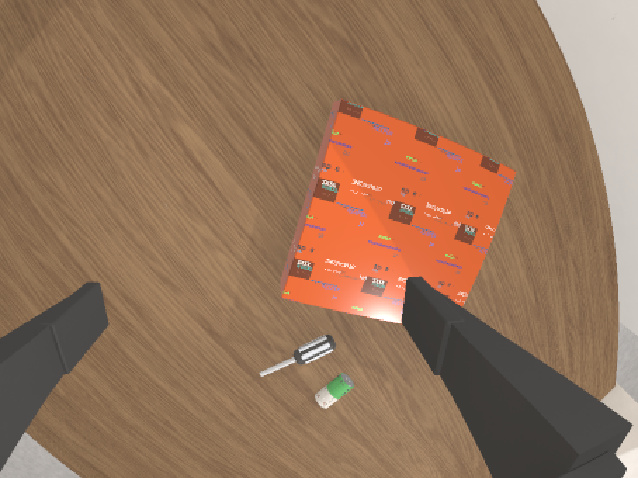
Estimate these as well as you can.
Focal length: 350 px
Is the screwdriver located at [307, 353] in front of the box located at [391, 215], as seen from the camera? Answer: no
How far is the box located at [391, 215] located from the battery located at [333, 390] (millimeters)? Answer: ~244 mm
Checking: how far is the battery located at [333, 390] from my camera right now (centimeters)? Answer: ~43 cm
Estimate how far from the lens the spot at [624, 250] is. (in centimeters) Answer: ~63 cm
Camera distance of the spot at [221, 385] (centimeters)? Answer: ~44 cm
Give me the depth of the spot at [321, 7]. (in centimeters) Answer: ~31 cm
